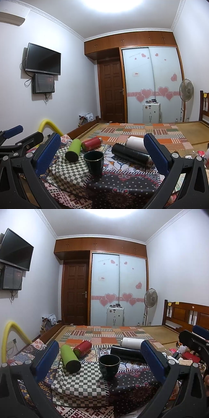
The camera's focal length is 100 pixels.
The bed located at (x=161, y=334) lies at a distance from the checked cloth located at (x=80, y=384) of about 1.39 meters.
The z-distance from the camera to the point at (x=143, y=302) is 2.49 meters.
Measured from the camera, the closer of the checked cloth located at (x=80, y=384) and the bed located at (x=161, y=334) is the checked cloth.
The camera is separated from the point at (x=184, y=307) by 1.17 meters.
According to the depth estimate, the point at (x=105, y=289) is 2.37 meters from the camera.
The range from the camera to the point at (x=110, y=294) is 2.40 meters.
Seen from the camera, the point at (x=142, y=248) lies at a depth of 2.22 meters.
